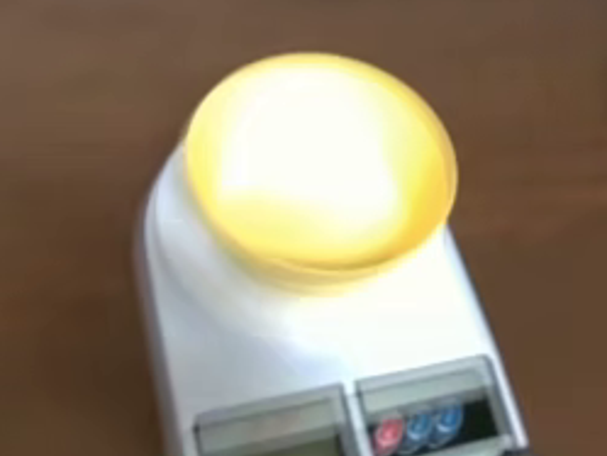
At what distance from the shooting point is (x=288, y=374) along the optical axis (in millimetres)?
355

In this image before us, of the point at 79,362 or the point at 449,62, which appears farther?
the point at 449,62

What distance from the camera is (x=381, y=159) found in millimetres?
395

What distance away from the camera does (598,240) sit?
44.7cm

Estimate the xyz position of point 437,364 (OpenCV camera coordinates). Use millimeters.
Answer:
(63, 64, 368)

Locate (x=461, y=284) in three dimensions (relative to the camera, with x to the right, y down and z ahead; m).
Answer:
(0.080, 0.028, 0.393)

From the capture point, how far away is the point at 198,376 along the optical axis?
34.9 cm

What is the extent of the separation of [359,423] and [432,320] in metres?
0.063

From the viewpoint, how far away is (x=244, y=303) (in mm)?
356

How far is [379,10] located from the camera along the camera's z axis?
0.525m

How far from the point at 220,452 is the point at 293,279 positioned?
0.261 ft

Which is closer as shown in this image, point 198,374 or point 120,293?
point 198,374

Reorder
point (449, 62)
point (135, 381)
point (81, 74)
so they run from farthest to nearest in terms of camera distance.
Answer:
point (449, 62) > point (81, 74) > point (135, 381)

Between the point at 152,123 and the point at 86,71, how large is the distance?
2.09 inches

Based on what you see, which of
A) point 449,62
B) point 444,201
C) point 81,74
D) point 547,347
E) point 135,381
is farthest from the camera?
point 449,62

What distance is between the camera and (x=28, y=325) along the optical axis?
376 mm

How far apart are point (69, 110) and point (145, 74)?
0.050 metres

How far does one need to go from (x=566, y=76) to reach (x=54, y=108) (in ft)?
1.055

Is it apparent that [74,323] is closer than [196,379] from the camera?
No

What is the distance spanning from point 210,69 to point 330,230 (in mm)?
151

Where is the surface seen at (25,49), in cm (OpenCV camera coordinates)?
(-16.0, -10.3, 46.6)

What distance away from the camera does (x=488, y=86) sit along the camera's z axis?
50.1 centimetres

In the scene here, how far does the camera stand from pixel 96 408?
358mm
